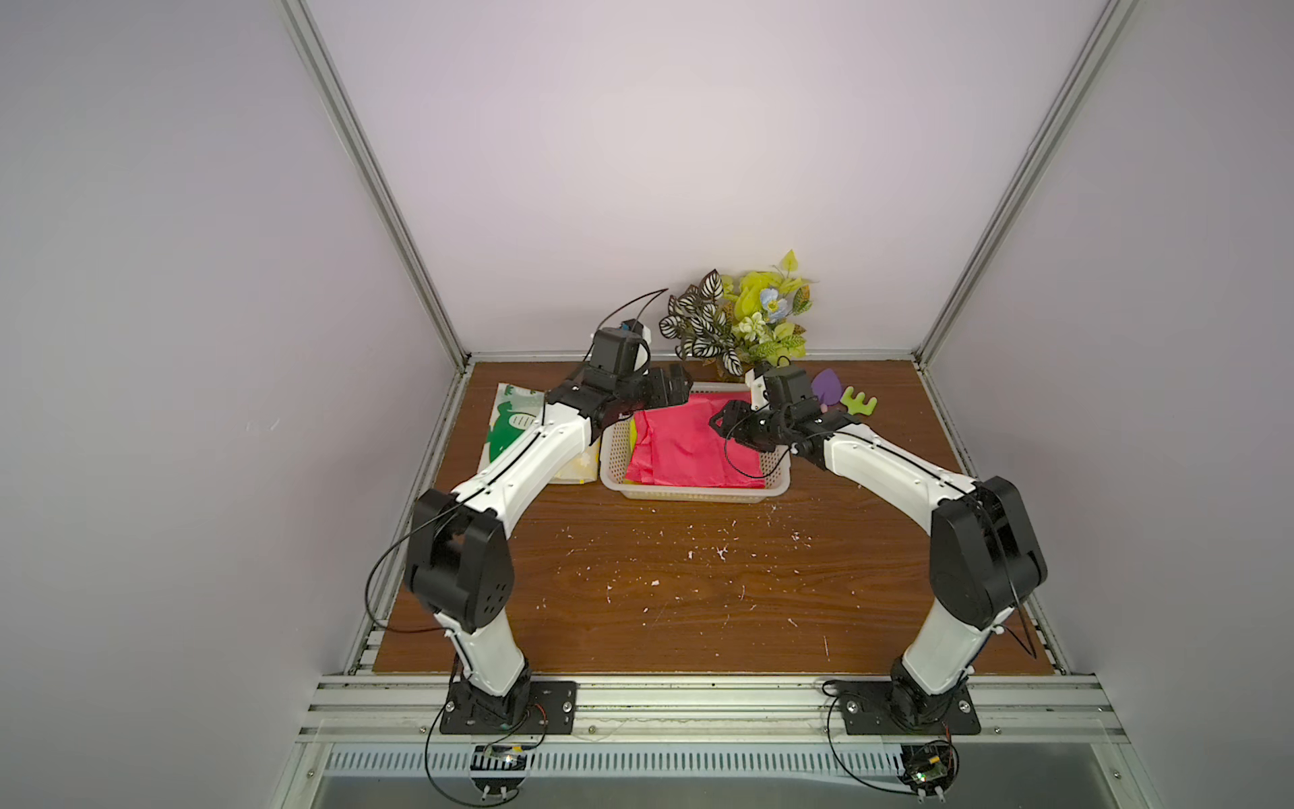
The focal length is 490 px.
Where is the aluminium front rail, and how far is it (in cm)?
(798, 708), 76.0 cm
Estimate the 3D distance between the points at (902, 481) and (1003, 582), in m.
0.129
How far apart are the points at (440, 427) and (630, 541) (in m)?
0.568
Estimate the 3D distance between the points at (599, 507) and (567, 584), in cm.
16.0
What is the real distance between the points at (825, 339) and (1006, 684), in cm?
76.1
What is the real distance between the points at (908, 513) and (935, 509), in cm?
6.5
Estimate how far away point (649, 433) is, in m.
0.984
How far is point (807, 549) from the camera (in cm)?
91.6
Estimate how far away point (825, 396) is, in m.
1.150
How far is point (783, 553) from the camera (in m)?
0.913
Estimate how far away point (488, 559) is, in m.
0.459
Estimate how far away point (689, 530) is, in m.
0.943
